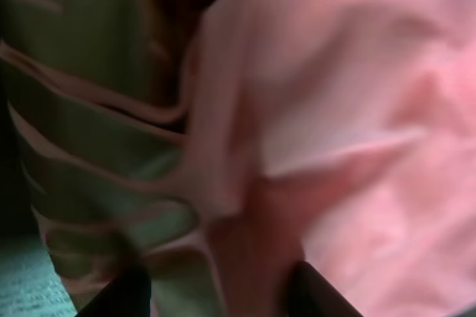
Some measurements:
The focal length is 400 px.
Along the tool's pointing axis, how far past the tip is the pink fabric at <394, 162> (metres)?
0.038 metres

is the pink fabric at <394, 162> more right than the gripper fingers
Yes

